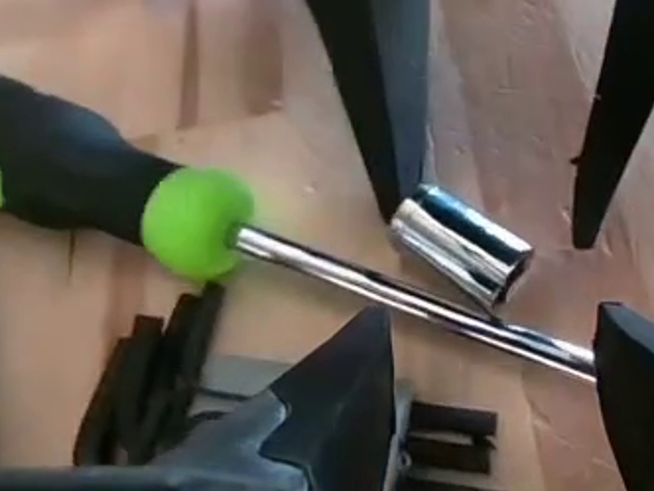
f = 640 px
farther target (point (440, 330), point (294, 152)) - Point (294, 152)
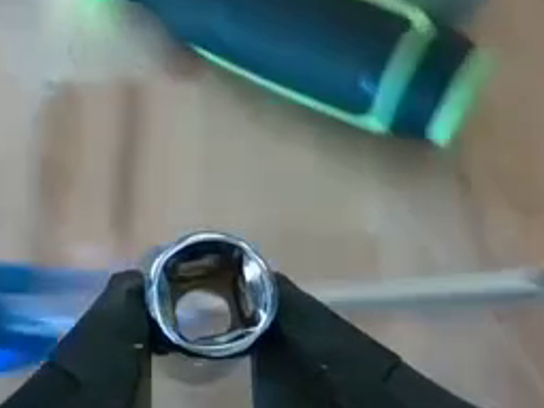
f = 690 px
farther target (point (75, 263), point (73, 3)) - Point (73, 3)
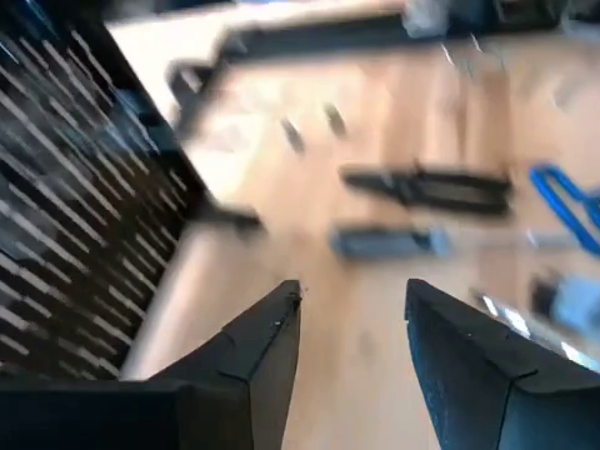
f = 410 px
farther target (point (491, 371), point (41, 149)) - Point (41, 149)
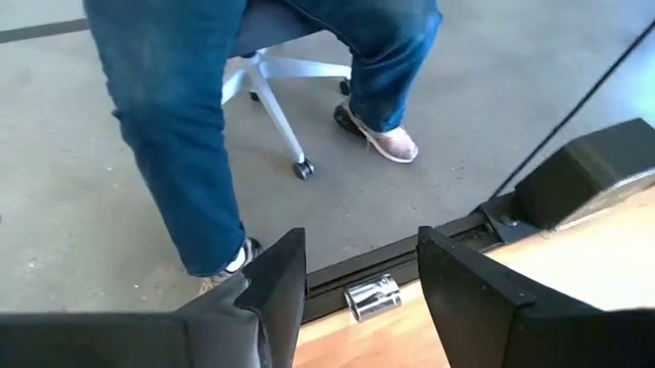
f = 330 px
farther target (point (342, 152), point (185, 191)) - Point (342, 152)
